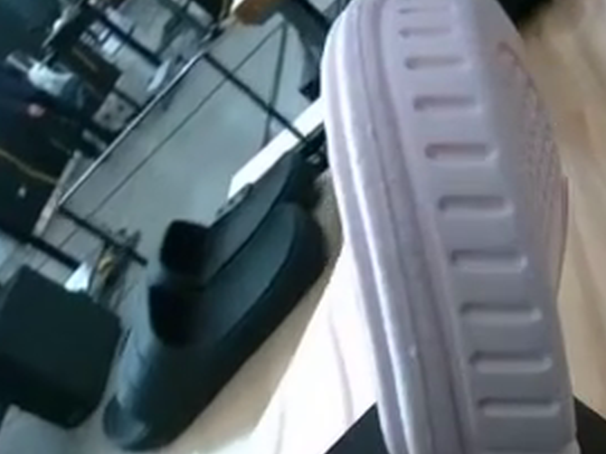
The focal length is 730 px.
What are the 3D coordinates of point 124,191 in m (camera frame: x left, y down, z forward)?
(1.261, -0.242, 5.556)

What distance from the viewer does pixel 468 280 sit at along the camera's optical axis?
7.7cm

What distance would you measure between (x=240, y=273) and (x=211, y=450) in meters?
0.13

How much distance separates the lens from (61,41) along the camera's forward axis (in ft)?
18.56

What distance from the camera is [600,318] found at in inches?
14.07

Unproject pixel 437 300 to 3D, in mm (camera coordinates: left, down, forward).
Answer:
(-15, 8, 77)

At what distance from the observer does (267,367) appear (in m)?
0.50

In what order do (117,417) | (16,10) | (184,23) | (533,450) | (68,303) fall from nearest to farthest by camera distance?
(533,450), (117,417), (68,303), (16,10), (184,23)

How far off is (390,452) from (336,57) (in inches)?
1.94

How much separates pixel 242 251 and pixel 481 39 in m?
0.50

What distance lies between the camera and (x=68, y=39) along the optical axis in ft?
18.69

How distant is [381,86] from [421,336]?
31mm

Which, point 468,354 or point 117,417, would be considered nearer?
point 468,354

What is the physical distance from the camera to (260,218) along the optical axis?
23.20 inches

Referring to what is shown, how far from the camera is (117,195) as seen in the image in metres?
5.60

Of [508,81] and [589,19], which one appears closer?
[508,81]

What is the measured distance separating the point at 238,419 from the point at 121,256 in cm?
416.8

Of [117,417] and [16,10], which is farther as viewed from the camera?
[16,10]

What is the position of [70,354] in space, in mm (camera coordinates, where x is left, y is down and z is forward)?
(1093, 619, 3628)

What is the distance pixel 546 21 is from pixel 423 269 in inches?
22.40

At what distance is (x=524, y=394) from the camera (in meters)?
0.07

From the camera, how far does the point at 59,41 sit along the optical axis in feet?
18.49

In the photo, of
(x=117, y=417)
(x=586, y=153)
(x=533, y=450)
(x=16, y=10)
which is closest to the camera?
(x=533, y=450)
